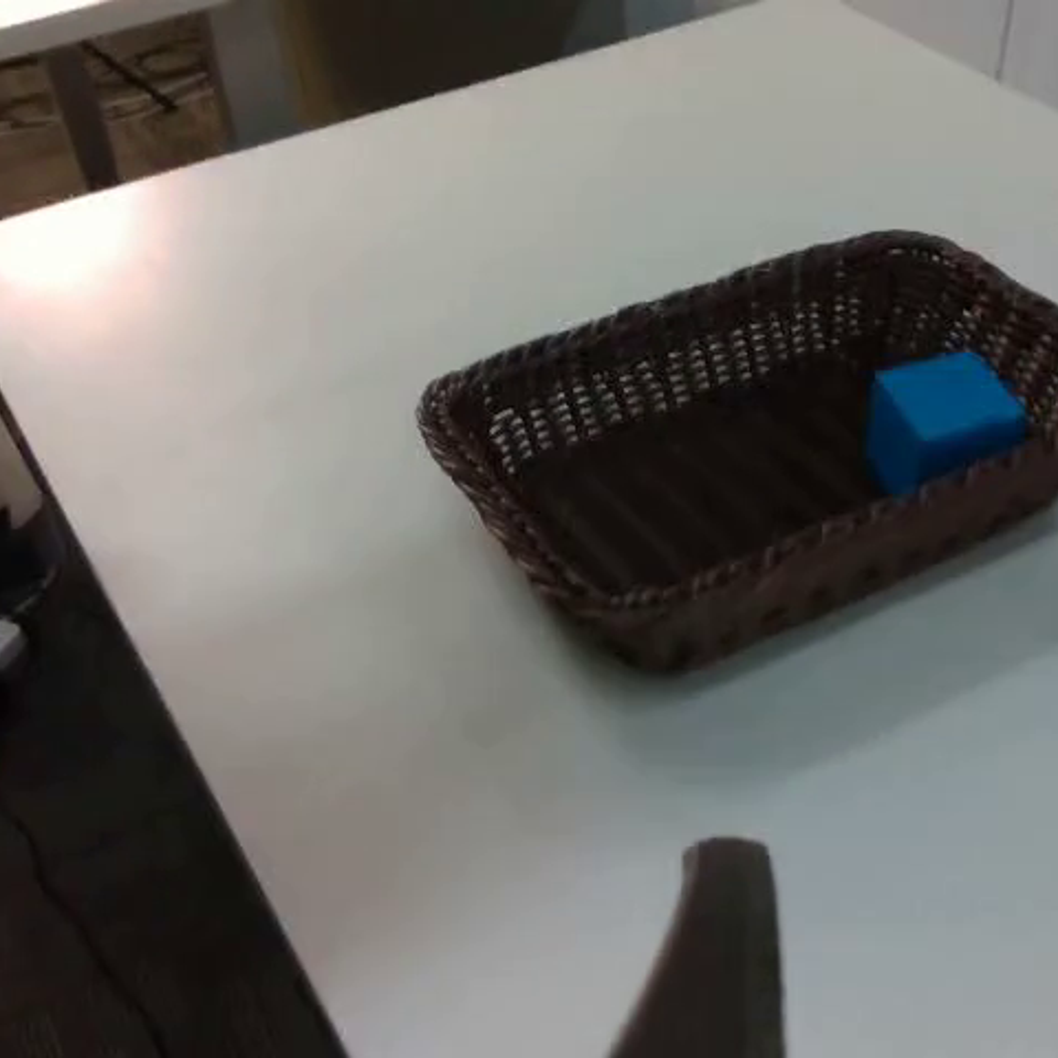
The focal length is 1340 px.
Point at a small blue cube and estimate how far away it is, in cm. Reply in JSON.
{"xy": [942, 413], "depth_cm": 57.9}
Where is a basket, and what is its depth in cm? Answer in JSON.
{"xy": [662, 457], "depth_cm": 65.5}
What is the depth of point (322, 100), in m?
2.131
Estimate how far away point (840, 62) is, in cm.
100.6
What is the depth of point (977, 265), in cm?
66.9
